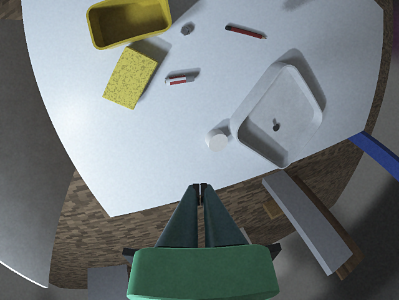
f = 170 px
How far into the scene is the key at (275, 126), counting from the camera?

41.2 centimeters

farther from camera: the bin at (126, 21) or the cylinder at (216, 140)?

The cylinder

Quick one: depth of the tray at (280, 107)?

38.8 centimeters

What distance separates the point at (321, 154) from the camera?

220.1 centimeters

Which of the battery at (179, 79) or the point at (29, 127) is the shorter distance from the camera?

The battery at (179, 79)

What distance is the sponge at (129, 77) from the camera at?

24.0 centimeters

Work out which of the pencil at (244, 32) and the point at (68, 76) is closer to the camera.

The point at (68, 76)

